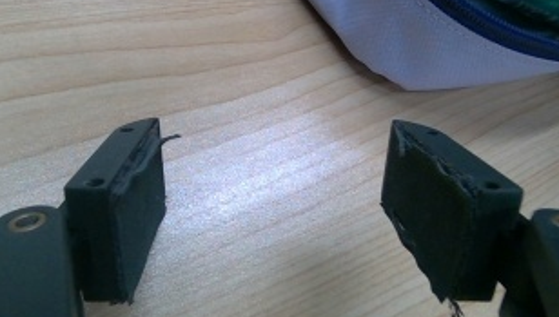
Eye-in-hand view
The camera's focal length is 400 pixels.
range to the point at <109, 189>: 6.5 centimetres.
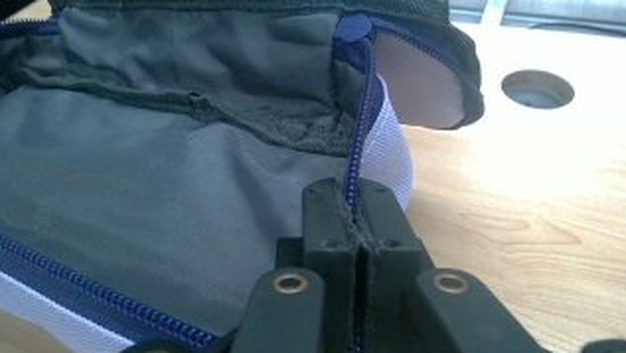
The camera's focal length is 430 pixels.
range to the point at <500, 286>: 21.5 centimetres.
